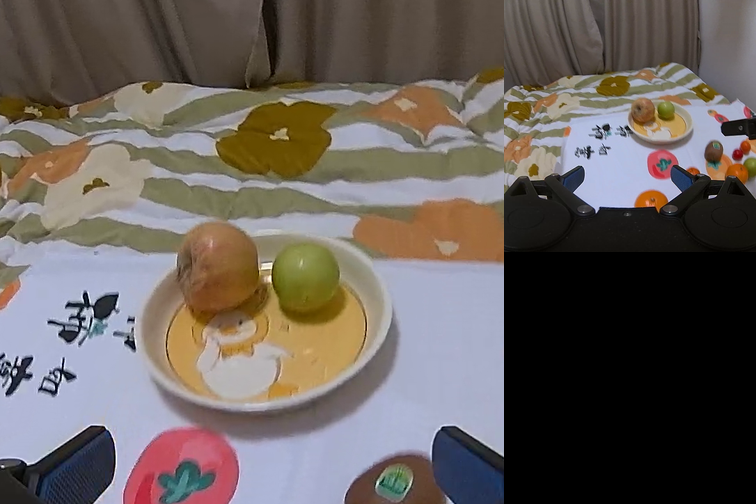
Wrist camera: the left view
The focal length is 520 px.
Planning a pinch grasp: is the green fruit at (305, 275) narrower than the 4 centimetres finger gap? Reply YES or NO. NO
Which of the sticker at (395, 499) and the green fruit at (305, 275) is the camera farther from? In this photo, of the sticker at (395, 499) and the green fruit at (305, 275), the more distant one is the green fruit.
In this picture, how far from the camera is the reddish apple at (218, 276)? Relative to the camera, the reddish apple at (218, 276) sits at a depth of 40.1 centimetres.
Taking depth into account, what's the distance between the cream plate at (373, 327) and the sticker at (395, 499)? The 3D distance between the cream plate at (373, 327) and the sticker at (395, 499) comes to 15.7 centimetres.
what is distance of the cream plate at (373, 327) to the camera The camera sees the cream plate at (373, 327) at a depth of 39.5 centimetres.
